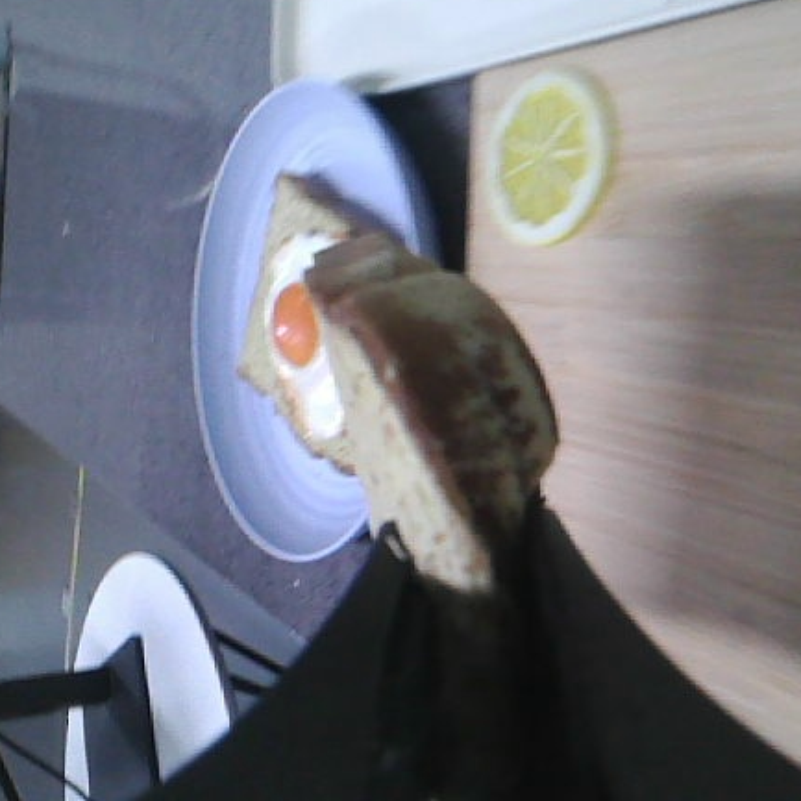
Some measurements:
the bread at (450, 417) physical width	2.7 centimetres.
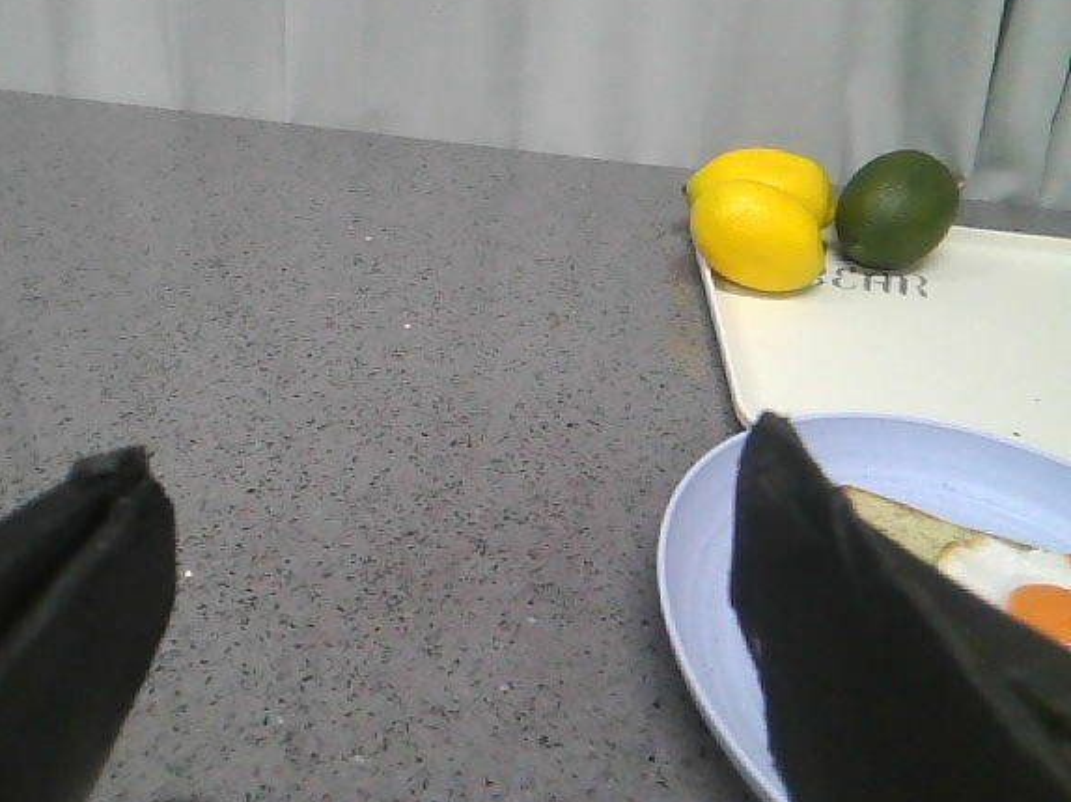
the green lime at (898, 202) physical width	6.3 centimetres.
